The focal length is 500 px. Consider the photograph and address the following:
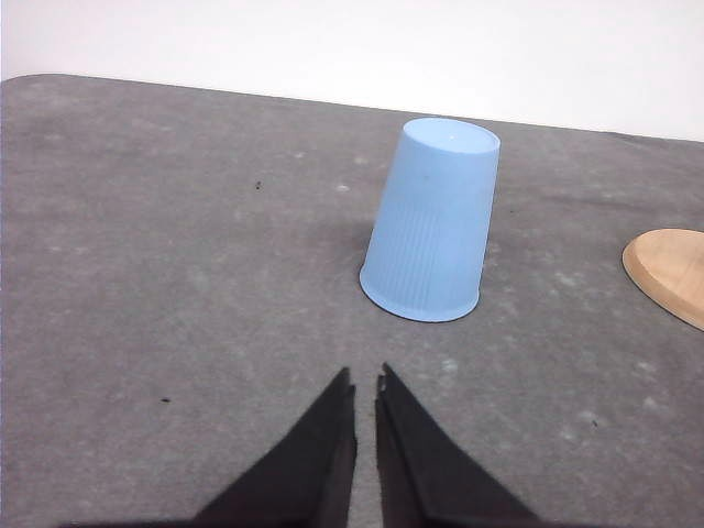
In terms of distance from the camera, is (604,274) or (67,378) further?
(604,274)

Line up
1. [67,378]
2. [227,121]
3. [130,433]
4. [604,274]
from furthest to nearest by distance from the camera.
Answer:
[227,121] > [604,274] > [67,378] > [130,433]

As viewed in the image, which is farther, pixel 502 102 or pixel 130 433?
pixel 502 102

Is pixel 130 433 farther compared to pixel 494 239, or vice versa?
pixel 494 239

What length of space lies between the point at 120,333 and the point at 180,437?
84 millimetres

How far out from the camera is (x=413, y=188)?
28.6 cm

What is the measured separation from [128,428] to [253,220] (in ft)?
0.67

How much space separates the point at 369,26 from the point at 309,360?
517mm

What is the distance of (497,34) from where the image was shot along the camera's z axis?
657mm

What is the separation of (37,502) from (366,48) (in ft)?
2.01

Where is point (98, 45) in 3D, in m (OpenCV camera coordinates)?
(-0.347, -0.282, 0.651)

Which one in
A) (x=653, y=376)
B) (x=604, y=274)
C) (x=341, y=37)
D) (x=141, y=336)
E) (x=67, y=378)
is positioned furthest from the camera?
(x=341, y=37)

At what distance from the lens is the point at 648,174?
59.3 centimetres

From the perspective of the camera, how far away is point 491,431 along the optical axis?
0.25m

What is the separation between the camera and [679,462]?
0.25 meters

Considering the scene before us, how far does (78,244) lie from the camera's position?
13.66 inches

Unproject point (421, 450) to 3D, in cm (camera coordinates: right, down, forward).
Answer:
(1.0, 3.3, 8.7)

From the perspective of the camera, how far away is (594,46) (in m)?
0.67

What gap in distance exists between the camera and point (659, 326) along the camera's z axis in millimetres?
346

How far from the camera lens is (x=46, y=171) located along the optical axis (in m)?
0.43

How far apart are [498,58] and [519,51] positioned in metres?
0.03

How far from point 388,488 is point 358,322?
0.704 ft

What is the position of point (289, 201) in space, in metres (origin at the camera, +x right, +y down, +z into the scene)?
(-0.067, -0.054, 0.437)
